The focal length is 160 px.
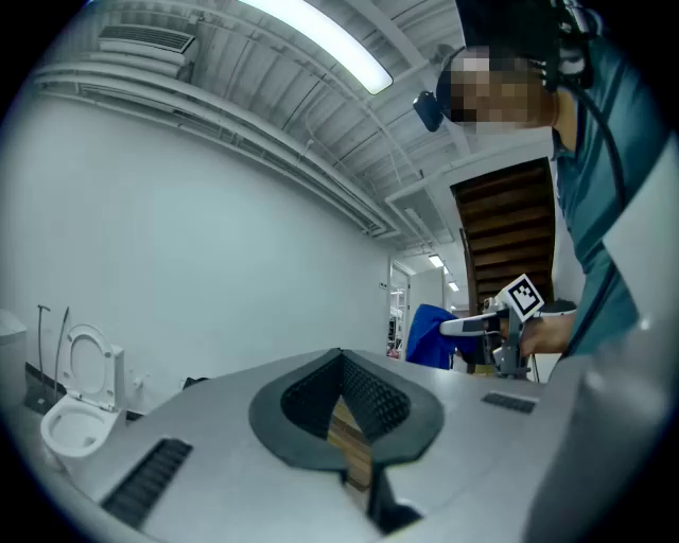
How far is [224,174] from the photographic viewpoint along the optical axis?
127.3cm

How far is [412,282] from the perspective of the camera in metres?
3.37

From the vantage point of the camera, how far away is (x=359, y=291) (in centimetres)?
225.2

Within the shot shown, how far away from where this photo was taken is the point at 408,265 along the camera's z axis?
3.42 m

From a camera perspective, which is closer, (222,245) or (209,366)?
(209,366)

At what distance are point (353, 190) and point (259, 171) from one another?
3.603 feet

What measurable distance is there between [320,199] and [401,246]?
1.95 metres

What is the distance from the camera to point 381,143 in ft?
4.85

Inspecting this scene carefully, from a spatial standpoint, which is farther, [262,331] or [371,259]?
[371,259]

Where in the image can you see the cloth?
[424,337]

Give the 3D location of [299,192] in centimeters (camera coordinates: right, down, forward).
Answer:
(-48.0, -99.0, 184.6)

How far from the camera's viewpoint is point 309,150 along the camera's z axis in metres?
1.32

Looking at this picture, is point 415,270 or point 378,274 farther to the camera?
point 415,270

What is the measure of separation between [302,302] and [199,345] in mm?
1023

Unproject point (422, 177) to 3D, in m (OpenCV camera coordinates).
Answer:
(1.085, -1.219, 1.758)

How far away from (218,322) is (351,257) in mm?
1764

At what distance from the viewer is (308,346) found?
1.60m

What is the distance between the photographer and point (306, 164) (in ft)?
4.87
